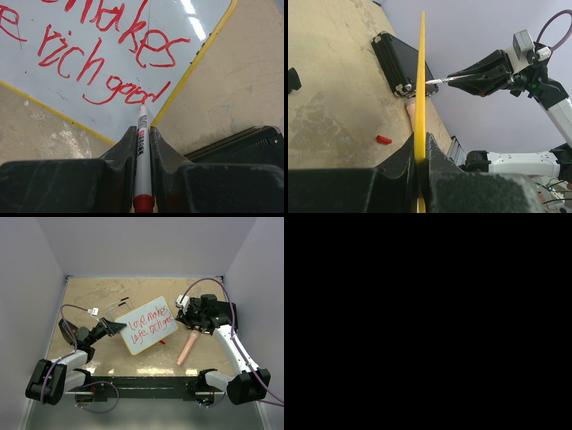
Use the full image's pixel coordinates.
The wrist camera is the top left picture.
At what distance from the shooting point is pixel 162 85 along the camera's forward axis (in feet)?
0.624

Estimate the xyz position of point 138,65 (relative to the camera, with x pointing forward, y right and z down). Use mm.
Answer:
(186, -8, -47)

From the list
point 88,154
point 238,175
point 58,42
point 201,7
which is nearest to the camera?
point 238,175

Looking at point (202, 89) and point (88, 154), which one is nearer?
point (88, 154)

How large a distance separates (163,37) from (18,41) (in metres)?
0.163

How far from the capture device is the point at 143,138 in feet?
0.418

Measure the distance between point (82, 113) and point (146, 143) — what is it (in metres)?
0.124

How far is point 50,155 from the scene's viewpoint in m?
0.308

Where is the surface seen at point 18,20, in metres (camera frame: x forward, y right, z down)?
(0.185, -0.136, -0.095)

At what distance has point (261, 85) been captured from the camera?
0.386m

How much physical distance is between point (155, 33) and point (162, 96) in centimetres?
6.5

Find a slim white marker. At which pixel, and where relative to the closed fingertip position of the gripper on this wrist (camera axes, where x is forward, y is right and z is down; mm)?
[142, 151], offset (-37, -1, 9)

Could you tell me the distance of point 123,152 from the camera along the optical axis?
0.088 metres

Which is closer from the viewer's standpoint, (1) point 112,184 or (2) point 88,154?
(1) point 112,184

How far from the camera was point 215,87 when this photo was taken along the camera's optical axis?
14.51 inches

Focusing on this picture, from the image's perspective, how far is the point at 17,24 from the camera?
18.7cm

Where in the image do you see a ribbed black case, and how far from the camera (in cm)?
(248,142), 30.3 cm

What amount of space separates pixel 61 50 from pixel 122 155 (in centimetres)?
16.0

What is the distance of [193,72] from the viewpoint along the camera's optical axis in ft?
1.197
